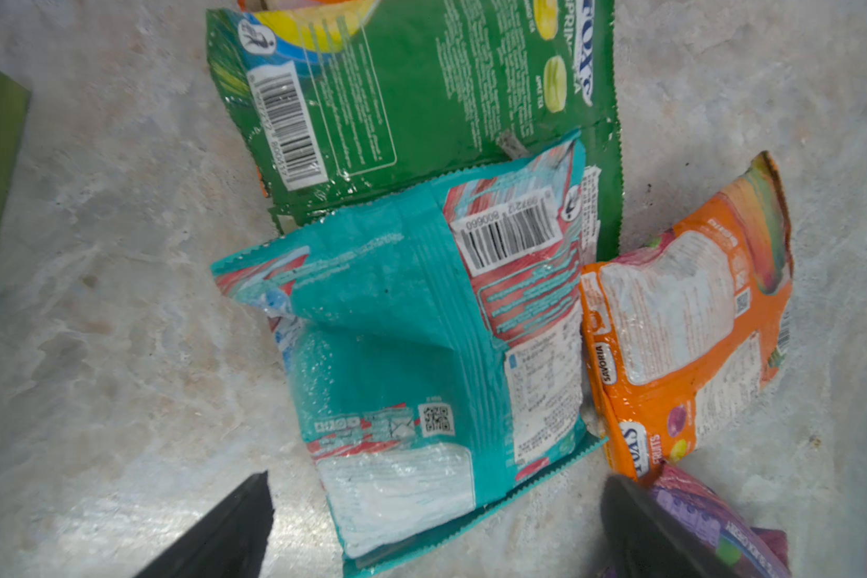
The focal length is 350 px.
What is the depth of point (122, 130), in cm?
14.1
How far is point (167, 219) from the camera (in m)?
0.145
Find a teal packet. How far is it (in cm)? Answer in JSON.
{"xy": [418, 297], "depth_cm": 10.8}
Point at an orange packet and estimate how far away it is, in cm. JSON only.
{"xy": [686, 305], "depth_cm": 16.2}
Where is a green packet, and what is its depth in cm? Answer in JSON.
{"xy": [383, 92], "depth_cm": 12.0}
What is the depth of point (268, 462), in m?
0.157
